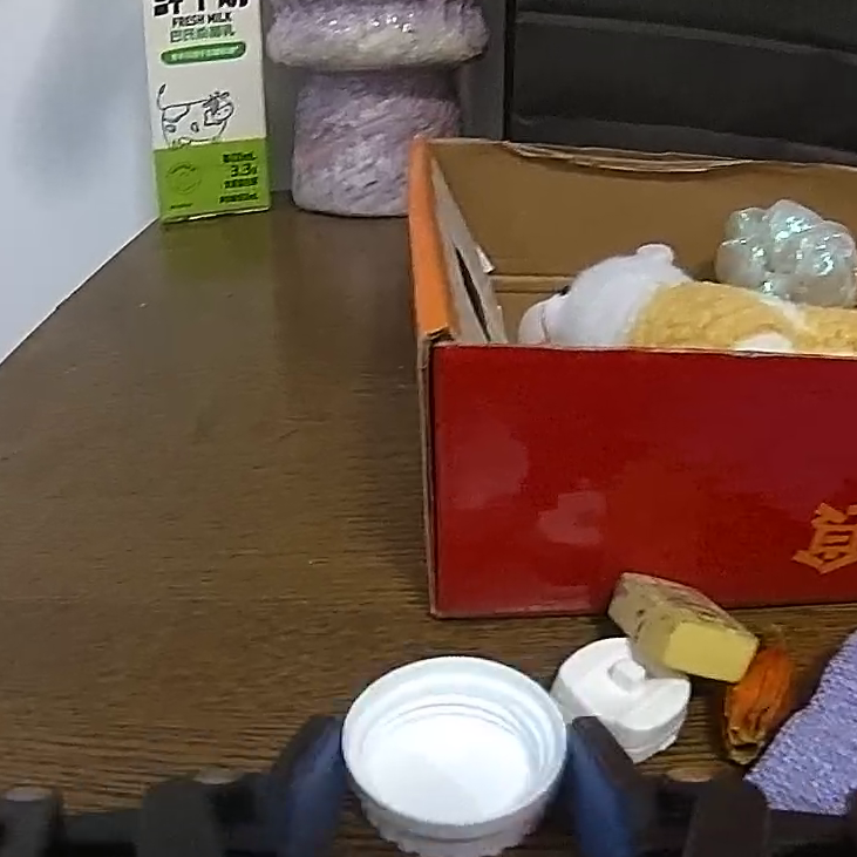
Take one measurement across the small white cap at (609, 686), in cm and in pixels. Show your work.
Physical span ≈ 2.9 cm
Endpoints: (566, 658), (679, 732)
Span in pixels = √((679 - 566)² + (732 - 658)²) = 135 px
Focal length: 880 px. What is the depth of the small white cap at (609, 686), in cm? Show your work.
Depth = focal length · physical span / span in pixels = 880 · 2.9 / 135 = 18.9 cm
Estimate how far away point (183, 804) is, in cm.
9.4
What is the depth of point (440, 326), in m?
0.173
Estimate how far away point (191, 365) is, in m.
0.336
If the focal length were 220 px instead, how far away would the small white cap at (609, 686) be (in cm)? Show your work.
Depth = focal length · physical span / span in pixels = 220 · 2.9 / 135 = 4.7 cm
